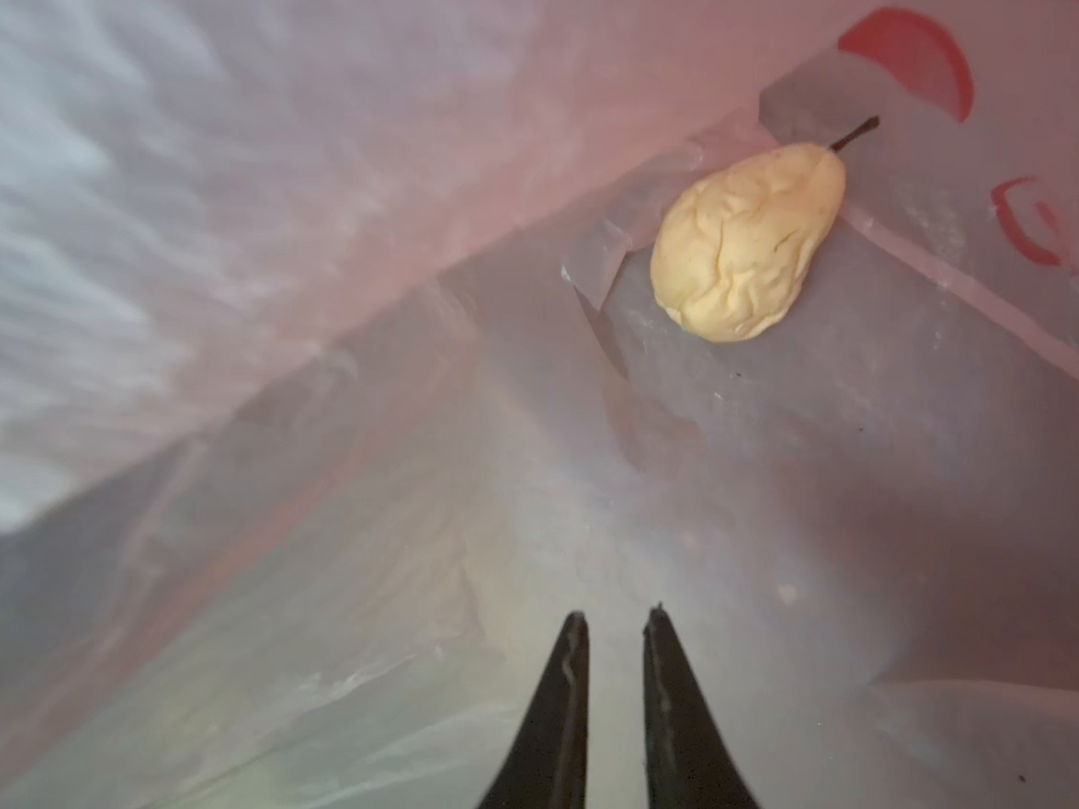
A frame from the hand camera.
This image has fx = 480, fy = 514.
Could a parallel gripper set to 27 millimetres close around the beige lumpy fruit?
no
